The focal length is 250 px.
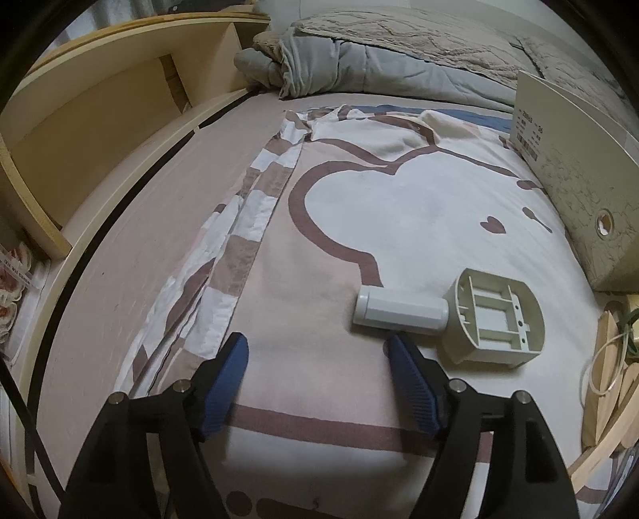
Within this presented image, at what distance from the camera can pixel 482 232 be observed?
153 mm

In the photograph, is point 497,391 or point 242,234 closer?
point 497,391

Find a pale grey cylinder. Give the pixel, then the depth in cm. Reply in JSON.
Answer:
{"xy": [400, 310], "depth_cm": 10.6}

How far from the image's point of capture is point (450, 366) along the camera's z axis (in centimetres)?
10.1

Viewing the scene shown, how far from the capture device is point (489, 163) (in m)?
0.209

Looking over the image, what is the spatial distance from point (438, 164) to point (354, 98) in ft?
1.137

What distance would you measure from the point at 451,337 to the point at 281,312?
0.274ft

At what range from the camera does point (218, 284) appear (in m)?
0.122

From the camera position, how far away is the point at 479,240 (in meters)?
0.148

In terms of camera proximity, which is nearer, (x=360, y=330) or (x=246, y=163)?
(x=360, y=330)

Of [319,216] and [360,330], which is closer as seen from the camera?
[360,330]

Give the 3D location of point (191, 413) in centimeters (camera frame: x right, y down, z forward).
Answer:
(-4.1, 4.5, 6.3)

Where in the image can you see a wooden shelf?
[92, 120]

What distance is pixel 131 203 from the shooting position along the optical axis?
0.928 feet

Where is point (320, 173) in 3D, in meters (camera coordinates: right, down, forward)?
(0.002, -0.083, 0.191)

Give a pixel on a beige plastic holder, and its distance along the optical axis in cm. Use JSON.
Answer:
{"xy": [497, 321], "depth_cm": 10.4}

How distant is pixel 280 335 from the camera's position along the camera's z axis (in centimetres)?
11.2

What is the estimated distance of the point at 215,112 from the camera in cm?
45.7

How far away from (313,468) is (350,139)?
0.259m

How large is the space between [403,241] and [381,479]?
133 millimetres
